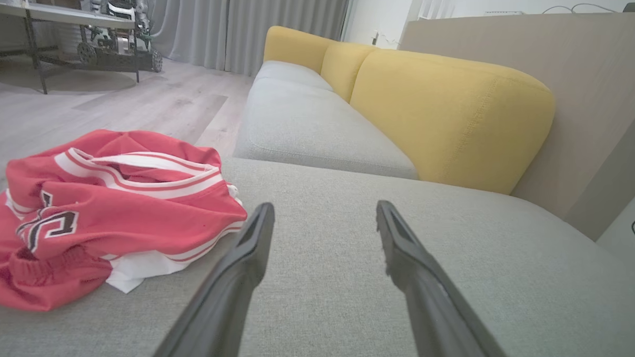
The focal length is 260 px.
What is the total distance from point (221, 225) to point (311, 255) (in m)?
0.110

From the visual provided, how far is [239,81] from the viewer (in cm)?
311.1

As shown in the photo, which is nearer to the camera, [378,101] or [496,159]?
[496,159]

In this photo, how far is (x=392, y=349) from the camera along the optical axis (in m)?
0.233

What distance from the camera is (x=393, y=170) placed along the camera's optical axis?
0.775 meters

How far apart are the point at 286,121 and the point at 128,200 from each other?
25.44 inches

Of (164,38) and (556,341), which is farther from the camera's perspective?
(164,38)

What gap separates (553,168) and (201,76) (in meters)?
3.150

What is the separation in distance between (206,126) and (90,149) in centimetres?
142.2

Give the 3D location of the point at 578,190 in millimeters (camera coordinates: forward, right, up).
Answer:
(672, 728, -32)

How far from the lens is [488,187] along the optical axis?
0.802 metres

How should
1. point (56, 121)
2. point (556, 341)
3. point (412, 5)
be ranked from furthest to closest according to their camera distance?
point (412, 5) → point (56, 121) → point (556, 341)

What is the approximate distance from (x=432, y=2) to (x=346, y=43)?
730mm

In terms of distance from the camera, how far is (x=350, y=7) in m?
3.159

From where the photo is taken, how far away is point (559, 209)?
710mm

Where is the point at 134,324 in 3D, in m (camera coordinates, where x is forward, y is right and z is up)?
(0.206, -0.151, -0.120)

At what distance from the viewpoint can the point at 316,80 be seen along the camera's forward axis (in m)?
1.952

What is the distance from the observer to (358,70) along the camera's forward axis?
1.709 meters

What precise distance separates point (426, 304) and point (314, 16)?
156.06 inches

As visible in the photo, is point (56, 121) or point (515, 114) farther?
point (56, 121)

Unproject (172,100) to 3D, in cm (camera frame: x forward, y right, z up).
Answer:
(192.4, -107.0, 57.8)

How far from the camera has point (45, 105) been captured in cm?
138.5

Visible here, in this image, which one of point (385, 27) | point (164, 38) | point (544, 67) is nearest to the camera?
point (544, 67)
